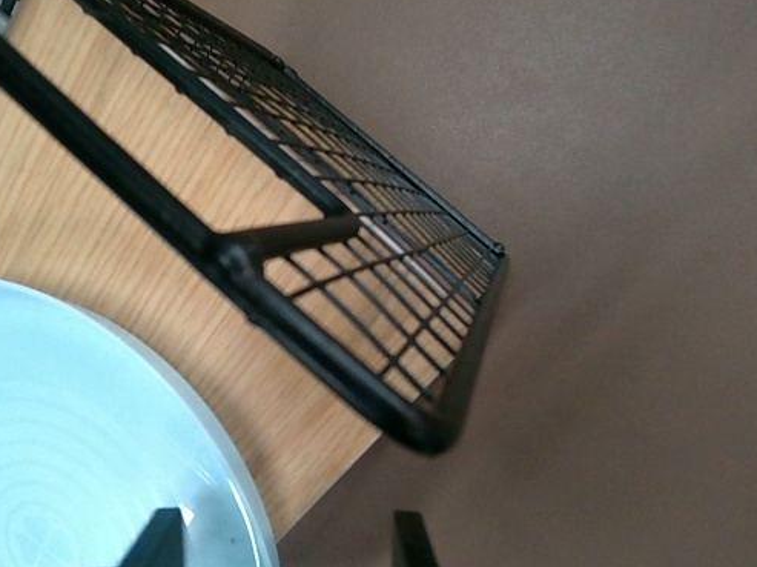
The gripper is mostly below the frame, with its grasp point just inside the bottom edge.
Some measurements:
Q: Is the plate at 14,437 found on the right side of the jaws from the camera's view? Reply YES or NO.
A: NO.
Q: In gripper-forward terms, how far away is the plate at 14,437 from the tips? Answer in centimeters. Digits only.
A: 2.6
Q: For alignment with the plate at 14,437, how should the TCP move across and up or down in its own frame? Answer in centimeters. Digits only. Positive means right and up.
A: (-8.9, 2.2)
